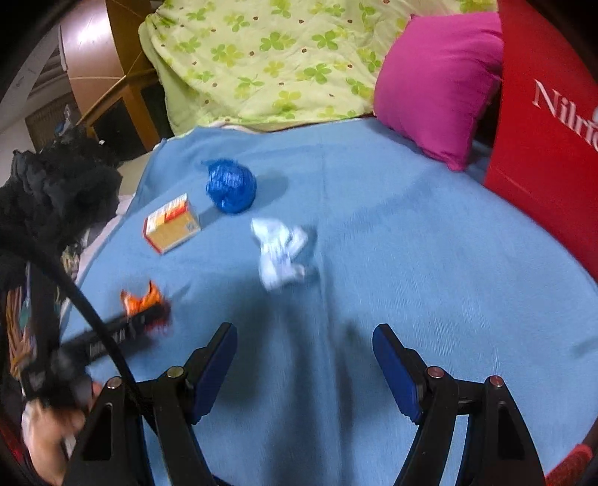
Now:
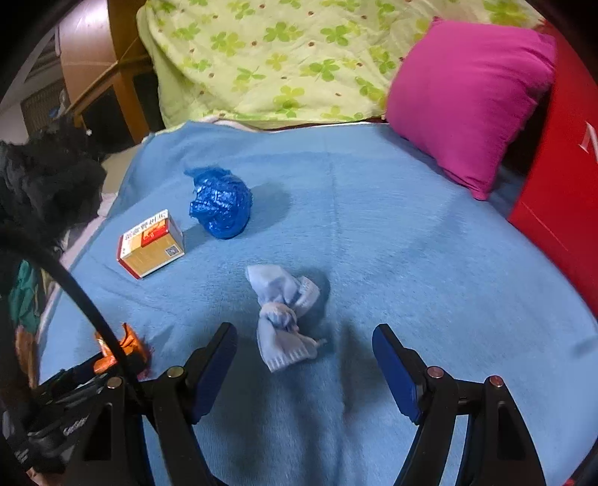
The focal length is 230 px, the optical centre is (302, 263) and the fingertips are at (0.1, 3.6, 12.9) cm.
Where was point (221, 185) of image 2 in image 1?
[231, 169]
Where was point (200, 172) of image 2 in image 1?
[212, 162]
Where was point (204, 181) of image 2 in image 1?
[216, 167]
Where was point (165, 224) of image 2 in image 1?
[185, 205]
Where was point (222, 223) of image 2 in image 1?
[232, 200]
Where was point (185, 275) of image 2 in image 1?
[200, 245]
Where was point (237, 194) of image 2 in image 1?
[244, 176]
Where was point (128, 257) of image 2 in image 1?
[152, 233]
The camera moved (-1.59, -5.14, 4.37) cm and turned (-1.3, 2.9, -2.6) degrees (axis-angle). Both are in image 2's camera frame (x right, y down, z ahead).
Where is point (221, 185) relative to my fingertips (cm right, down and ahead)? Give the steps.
Match in image 1: (231, 169)
Lens distortion: too large to triangulate
Depth by eye ≈ 22.4 cm
Right of the camera ≈ -8.6 cm
Down from the camera ≈ -8.4 cm
From the fingertips = (right, down, depth) - fingertips = (-8.6, -8.4, 22.4) - (0.1, 3.6, 12.9) = (-8.7, -12.0, 9.5) cm
If I closed now, would that point be between the fingertips? no
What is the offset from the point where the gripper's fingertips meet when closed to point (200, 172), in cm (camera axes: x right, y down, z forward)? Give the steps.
Match in image 1: (212, 162)
Lens distortion: too large to triangulate
Depth by eye ≈ 23.3 cm
Right of the camera ≈ -11.9 cm
Down from the camera ≈ -10.6 cm
From the fingertips = (right, down, depth) - fingertips = (-11.9, -10.6, 23.3) - (0.1, 3.6, 12.9) = (-12.0, -14.2, 10.4) cm
If I closed now, would that point be between the fingertips? no
